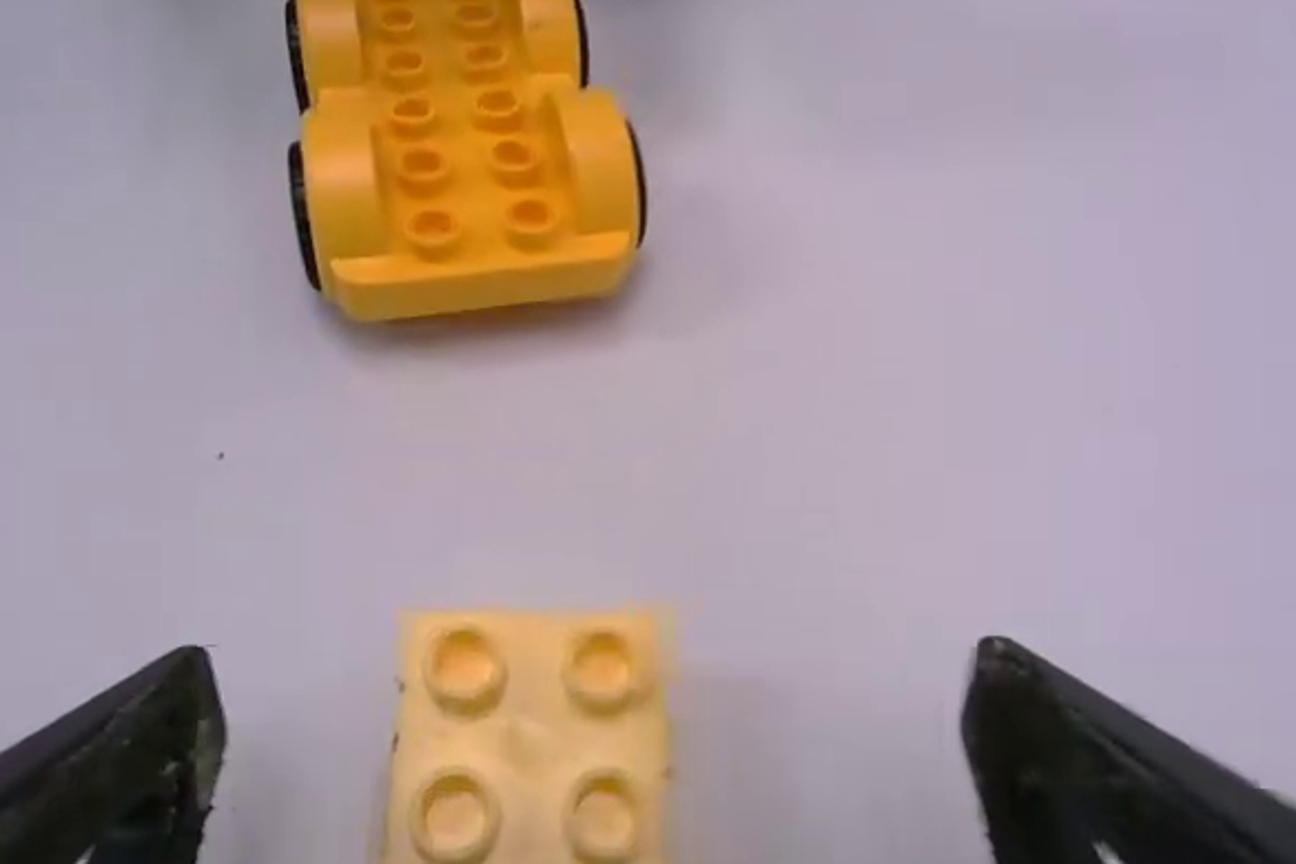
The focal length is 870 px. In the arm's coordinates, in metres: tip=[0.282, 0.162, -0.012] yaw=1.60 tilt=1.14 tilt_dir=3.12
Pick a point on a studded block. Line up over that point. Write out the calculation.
Studded block: at (532, 749)
Going straight down, the gripper lands at: (591, 710)
Gap right in the picture ≈ -0.007 m
Gap up in the picture ≈ -0.005 m
Picture right, in the arm's axes = (cos(yaw), sin(yaw)) = (cos(1.60), sin(1.60)) = (-0.029, 1.000)
Picture up, in the arm's axes = (-sin(yaw), cos(yaw)) = (-1.000, -0.029)
Move = gap right * picture right + gap up * picture up = -0.007 * (-0.029, 1.000) + (-0.005) * (-1.000, -0.029) = (0.005, -0.007) m
Goal = tip + move = (0.282, 0.162) + (0.005, -0.007) = (0.287, 0.155) m
Distance to move = sqrt(0.005^2 + (-0.007)^2) = 0.009 m
Already lined up (within 0.02 m)? 0.009 < 0.02, so yes
